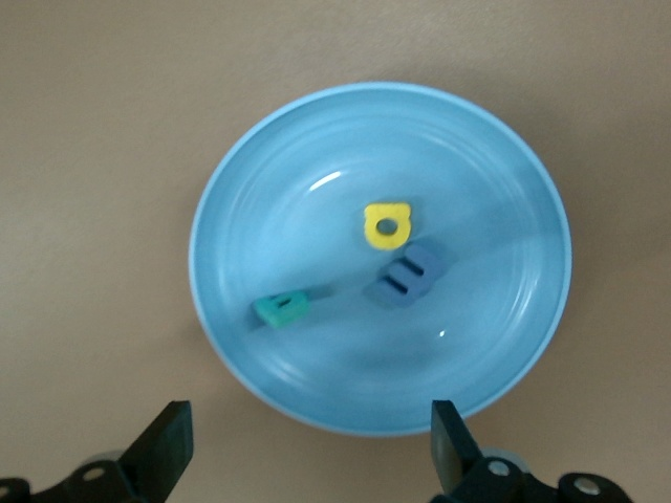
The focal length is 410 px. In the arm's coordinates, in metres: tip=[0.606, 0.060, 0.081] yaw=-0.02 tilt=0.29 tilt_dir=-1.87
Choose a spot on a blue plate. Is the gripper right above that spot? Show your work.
Blue plate: pixel (360, 367)
Where the gripper would land: (332, 312)
Offset right in the picture ≈ 0.017 m
Offset up in the picture ≈ -0.037 m
Picture right, in the arm's axes = (cos(yaw), sin(yaw)) = (cos(-0.02), sin(-0.02)) = (1.000, -0.020)
Picture up, in the arm's axes = (-sin(yaw), cos(yaw)) = (0.020, 1.000)
Move = offset right × picture right + offset up × picture up = 0.017 × (1.000, -0.020) + (-0.037) × (0.020, 1.000) = (0.016, -0.037) m
New position = tip + move = (0.606, 0.060) + (0.016, -0.037) = (0.622, 0.023) m
Distance to move = √(0.016² + (-0.037)²) = 0.040 m
Lined up (within 0.02 m)? 0.040 ≥ 0.02, so no
